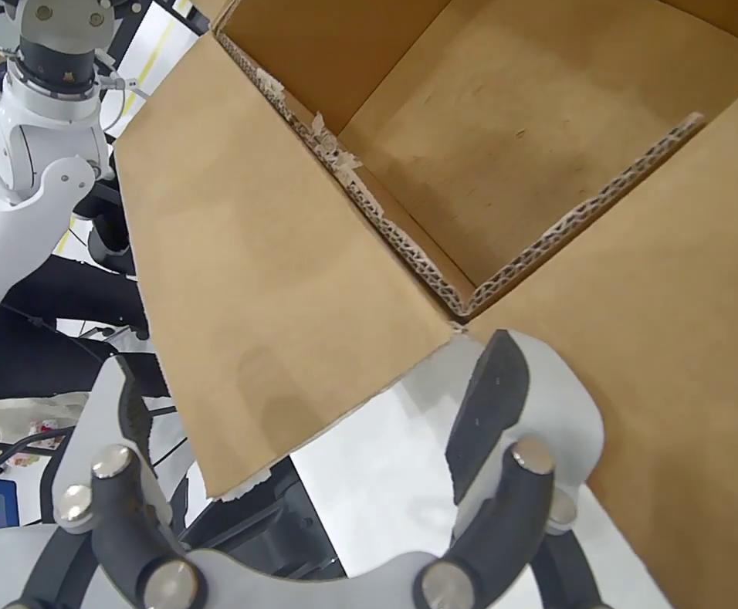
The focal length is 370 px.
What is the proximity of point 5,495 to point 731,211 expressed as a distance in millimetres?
1784

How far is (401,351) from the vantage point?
12.9 cm

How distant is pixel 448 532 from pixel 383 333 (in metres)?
0.220

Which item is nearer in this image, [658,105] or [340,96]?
[658,105]

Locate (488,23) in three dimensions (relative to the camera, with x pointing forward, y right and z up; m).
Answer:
(0.329, 0.102, 0.239)

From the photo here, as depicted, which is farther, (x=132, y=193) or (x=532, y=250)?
(x=132, y=193)

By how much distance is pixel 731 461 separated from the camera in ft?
0.308

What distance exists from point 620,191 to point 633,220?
1.2 centimetres

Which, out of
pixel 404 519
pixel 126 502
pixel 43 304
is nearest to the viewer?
pixel 126 502

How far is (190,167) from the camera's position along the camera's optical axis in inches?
8.60

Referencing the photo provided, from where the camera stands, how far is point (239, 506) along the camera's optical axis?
720mm

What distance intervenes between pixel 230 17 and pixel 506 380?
1.041 feet

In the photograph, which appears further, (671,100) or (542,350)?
(671,100)

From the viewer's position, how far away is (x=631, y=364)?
10.8 centimetres

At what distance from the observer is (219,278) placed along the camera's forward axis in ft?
0.587

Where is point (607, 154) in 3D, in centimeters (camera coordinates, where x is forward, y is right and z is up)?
(25.7, 15.5, 9.6)

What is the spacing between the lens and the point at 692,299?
10.5 centimetres

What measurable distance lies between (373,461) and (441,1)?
0.424 meters

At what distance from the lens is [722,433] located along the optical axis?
9.6 cm

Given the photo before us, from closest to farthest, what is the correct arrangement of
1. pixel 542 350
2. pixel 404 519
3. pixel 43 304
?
1. pixel 542 350
2. pixel 404 519
3. pixel 43 304

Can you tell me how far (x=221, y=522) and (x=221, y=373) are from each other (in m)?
0.728

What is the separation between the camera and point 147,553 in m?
0.058

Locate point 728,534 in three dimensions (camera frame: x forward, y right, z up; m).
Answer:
(0.091, 0.088, -0.056)
